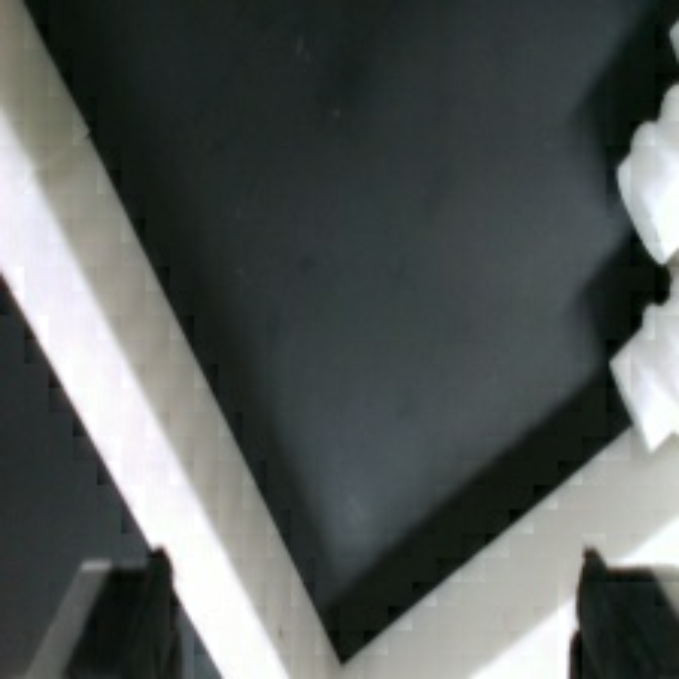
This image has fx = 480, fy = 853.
[request] Work out how far pixel (404,125) is from the camera's viewpoint.
[reply] ~14.6 cm
[request] Tell me if pixel (122,137) is beyond 6.1 cm from the camera. True or false?
[reply] True
[request] Distance of pixel (34,465) from the lens?
[reply] ~18.1 cm
[request] the depth at pixel (356,625)?
[reply] ~19.0 cm
